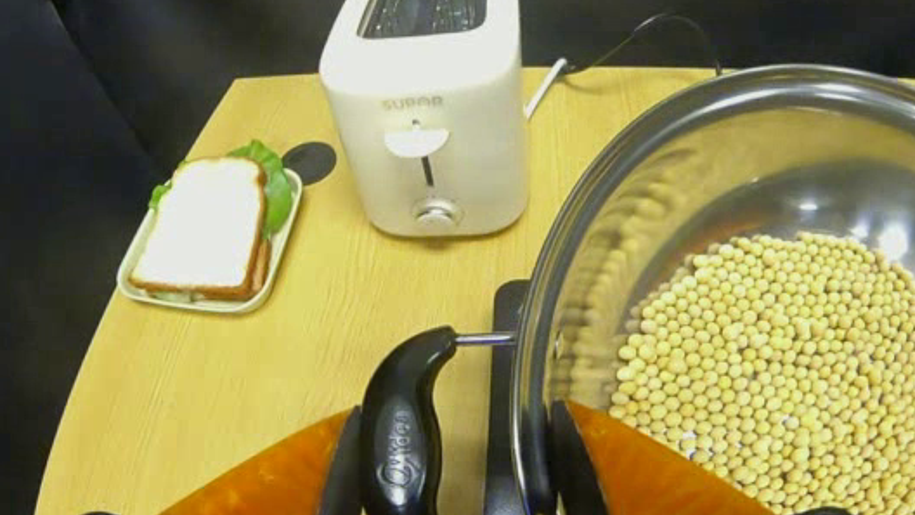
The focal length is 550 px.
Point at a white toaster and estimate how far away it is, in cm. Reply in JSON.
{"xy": [423, 42], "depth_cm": 29.1}
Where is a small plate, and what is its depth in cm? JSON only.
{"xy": [200, 306], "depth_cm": 33.7}
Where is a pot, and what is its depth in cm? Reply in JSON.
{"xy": [785, 149], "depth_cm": 22.2}
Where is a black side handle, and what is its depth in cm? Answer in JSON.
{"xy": [401, 432], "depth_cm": 12.5}
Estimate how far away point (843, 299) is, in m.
0.21
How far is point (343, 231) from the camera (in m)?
0.40
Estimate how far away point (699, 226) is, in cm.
23.1
